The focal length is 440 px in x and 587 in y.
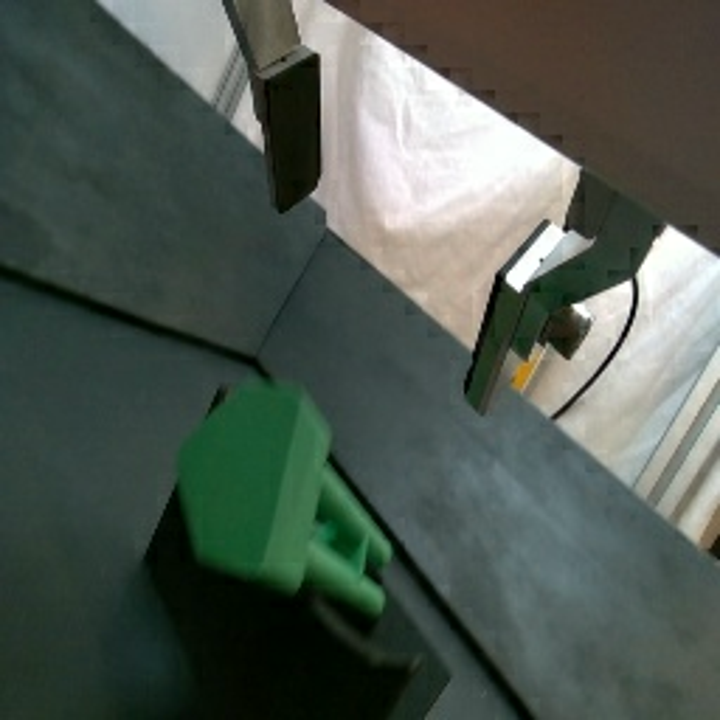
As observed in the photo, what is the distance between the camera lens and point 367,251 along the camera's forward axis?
697 millimetres

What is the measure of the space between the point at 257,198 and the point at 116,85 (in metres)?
0.175

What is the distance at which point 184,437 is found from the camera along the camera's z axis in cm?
30.9

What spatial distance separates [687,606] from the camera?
0.353 meters

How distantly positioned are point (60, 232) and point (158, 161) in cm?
11.4

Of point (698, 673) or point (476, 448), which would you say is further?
point (476, 448)

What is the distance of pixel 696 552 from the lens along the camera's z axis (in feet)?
1.245

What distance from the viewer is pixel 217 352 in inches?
18.45

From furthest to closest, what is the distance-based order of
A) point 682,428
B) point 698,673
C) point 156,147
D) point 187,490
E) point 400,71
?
point 400,71, point 682,428, point 156,147, point 698,673, point 187,490

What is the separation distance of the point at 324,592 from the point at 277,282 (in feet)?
1.347

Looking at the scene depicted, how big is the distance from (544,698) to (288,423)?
0.300 metres

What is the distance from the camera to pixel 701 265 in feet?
1.623

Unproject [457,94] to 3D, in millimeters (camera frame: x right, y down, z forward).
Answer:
(166, -318, 691)

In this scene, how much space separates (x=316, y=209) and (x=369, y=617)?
484mm

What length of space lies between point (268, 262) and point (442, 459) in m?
0.272

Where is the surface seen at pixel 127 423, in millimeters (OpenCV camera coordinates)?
(-143, 29, 279)

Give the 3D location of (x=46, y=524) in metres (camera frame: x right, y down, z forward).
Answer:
(-0.132, 0.053, 0.189)

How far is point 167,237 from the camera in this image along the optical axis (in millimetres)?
418

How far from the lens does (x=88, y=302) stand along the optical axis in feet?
1.162

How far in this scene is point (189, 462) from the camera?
0.130 m

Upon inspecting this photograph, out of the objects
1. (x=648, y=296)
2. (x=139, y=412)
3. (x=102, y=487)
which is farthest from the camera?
(x=648, y=296)

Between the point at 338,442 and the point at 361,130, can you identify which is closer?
the point at 338,442

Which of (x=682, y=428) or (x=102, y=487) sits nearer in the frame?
(x=102, y=487)
